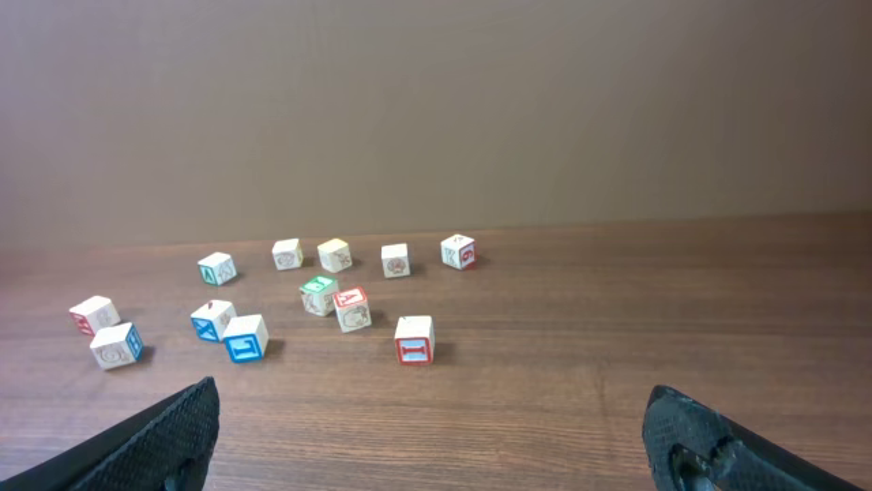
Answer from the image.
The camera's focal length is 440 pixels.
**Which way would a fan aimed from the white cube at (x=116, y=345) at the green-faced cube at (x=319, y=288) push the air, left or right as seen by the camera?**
Right

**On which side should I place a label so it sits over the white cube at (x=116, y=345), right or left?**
Left

